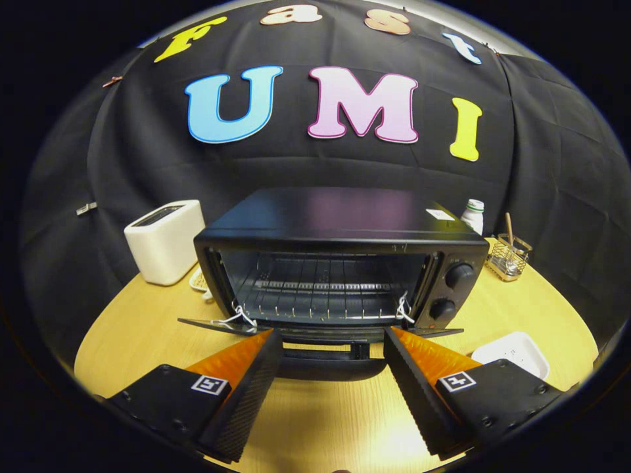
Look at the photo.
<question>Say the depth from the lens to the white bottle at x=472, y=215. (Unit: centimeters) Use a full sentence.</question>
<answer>From the viewpoint of this photo, the white bottle at x=472, y=215 is 35.6 centimeters away.</answer>
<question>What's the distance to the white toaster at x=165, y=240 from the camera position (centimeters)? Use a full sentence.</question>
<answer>The white toaster at x=165, y=240 appears at a camera distance of 37.2 centimeters.</answer>
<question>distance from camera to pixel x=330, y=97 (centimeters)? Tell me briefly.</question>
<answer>Pixel x=330, y=97 appears at a camera distance of 51.8 centimeters.</answer>
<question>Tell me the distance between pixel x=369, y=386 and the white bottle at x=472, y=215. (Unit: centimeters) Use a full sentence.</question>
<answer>Measured in 3D, the distance from pixel x=369, y=386 to the white bottle at x=472, y=215 is 40.5 centimeters.</answer>
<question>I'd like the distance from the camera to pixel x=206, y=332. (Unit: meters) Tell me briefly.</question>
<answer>From the lens, pixel x=206, y=332 is about 0.286 meters away.</answer>
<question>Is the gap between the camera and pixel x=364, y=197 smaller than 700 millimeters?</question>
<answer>Yes.</answer>
